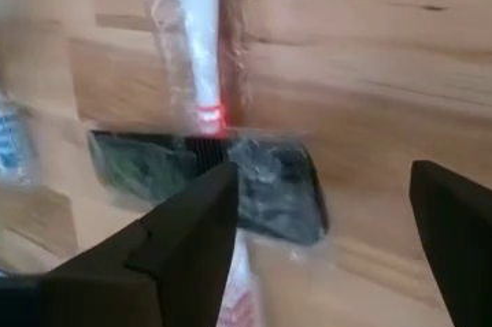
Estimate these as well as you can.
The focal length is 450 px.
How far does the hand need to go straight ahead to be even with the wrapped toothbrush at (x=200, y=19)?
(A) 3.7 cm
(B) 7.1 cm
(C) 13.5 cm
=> A
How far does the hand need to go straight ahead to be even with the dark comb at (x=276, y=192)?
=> 2.2 cm
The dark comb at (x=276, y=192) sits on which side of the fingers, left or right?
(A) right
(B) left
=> B
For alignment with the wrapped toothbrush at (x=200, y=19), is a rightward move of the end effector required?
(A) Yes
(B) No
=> B
